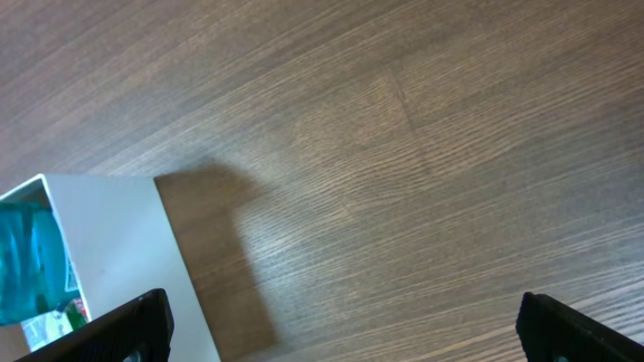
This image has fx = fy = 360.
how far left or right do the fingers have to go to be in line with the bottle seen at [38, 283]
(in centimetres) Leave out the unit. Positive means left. 20.3
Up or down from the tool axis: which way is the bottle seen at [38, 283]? down
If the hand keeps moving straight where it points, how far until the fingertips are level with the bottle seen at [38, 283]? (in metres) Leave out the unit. 0.107
